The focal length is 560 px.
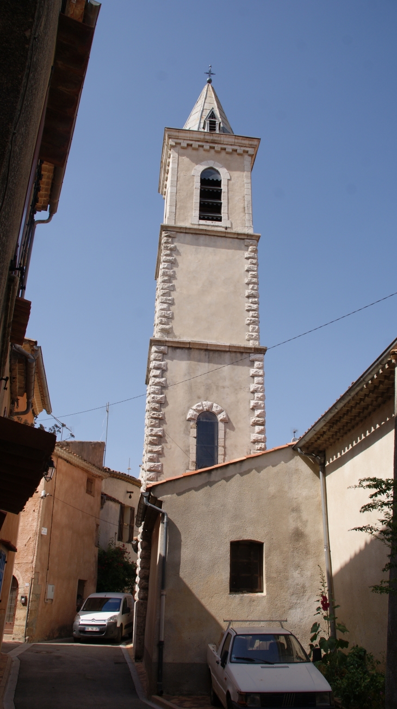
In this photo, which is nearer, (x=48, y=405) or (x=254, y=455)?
(x=254, y=455)

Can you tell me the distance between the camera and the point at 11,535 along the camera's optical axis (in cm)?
1274

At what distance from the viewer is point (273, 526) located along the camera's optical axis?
37.4ft

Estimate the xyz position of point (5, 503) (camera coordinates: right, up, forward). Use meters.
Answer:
(-2.55, -1.97, 7.45)

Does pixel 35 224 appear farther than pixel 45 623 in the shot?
No

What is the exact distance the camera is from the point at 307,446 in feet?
39.2

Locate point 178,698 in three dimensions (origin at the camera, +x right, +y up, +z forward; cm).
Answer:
(-33, -580, 948)

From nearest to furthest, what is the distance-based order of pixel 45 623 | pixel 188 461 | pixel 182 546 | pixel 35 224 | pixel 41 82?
1. pixel 41 82
2. pixel 35 224
3. pixel 182 546
4. pixel 188 461
5. pixel 45 623

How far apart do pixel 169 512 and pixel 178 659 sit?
255 centimetres

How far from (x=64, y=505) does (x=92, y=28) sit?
18875 mm

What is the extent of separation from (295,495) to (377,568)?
9.57 ft

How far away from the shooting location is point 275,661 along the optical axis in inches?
318

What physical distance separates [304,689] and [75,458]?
1687 centimetres

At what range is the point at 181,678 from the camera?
9914 millimetres

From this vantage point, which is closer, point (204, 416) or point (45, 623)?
point (204, 416)

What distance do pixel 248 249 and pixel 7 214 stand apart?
577 inches

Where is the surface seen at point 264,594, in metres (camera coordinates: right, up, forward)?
(1.25, -4.60, 10.78)

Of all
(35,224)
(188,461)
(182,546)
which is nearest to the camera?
(35,224)

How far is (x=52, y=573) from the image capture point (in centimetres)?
2025

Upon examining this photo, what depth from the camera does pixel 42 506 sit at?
779 inches

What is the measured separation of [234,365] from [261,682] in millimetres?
9546

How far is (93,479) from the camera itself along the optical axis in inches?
1011

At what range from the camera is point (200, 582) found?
1060cm
